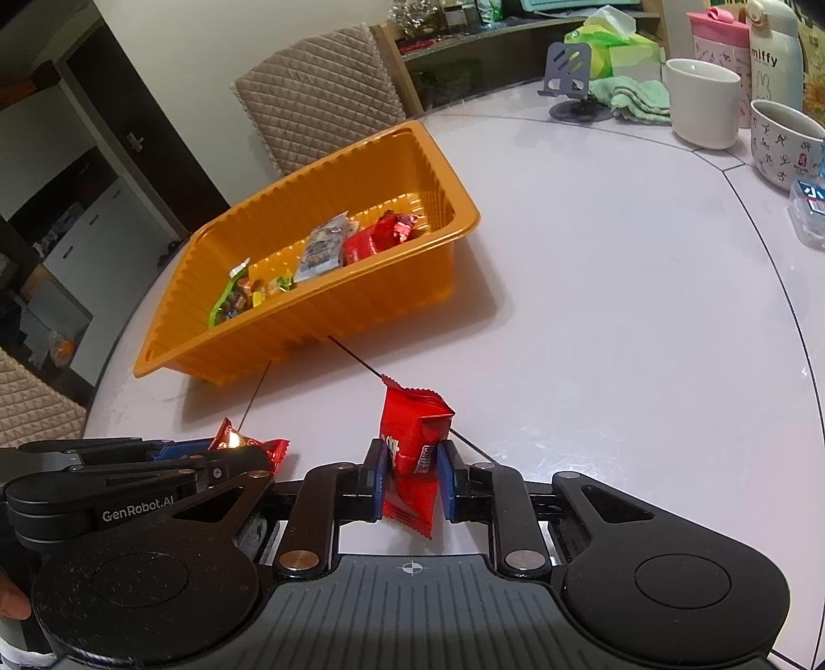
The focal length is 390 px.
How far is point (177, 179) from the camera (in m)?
2.42
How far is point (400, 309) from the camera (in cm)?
26.9
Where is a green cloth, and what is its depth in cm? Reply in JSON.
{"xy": [627, 96], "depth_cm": 31.6}
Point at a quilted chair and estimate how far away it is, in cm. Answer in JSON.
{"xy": [320, 88], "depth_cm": 89.5}
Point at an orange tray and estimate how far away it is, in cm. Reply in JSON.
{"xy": [170, 356], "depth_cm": 23.5}
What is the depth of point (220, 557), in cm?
5.3
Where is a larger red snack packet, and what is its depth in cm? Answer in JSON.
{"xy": [413, 444], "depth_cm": 14.0}
